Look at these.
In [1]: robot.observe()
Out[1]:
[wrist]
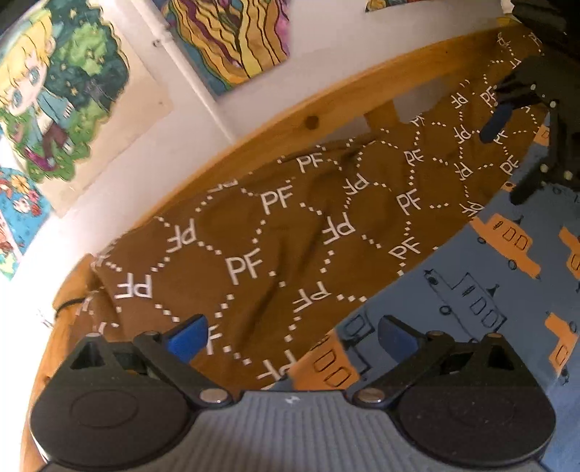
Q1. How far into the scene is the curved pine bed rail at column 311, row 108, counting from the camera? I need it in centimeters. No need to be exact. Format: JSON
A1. {"estimate_cm": 33}

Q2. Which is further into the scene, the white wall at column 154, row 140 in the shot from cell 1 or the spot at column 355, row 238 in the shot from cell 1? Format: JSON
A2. {"estimate": "white wall at column 154, row 140 in the shot from cell 1"}

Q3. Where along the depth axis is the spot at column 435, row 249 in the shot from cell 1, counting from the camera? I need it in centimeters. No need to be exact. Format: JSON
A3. {"estimate_cm": 20}

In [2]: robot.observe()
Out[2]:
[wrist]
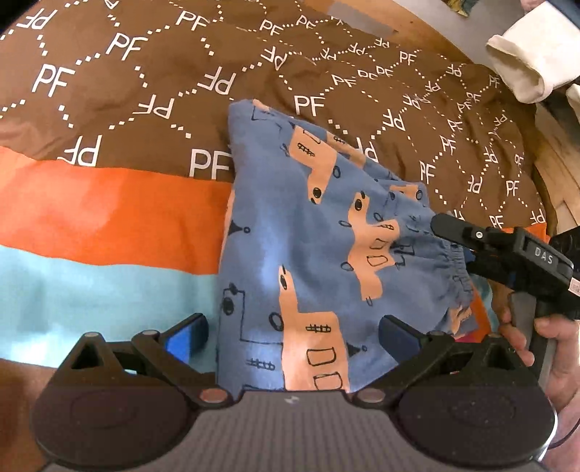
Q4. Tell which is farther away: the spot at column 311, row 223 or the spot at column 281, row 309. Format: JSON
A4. {"estimate": "spot at column 311, row 223"}

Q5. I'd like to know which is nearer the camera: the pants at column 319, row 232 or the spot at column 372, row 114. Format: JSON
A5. {"estimate": "pants at column 319, row 232"}

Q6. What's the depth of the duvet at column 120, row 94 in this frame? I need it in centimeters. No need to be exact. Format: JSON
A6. {"estimate_cm": 15}

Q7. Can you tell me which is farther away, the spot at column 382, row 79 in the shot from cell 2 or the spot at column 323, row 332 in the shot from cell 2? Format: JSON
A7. {"estimate": "spot at column 382, row 79 in the shot from cell 2"}

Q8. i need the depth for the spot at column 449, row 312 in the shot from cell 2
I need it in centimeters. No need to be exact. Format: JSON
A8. {"estimate_cm": 18}

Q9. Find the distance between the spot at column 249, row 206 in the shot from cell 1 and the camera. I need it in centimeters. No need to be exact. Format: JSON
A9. {"estimate_cm": 25}

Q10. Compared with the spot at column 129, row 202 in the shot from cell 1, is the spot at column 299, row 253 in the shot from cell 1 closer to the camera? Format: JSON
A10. {"estimate": true}

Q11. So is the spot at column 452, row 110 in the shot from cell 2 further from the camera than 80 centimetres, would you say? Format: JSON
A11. {"estimate": false}

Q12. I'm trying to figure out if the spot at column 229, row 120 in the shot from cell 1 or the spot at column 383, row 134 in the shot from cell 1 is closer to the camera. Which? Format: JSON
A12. {"estimate": "spot at column 383, row 134 in the shot from cell 1"}

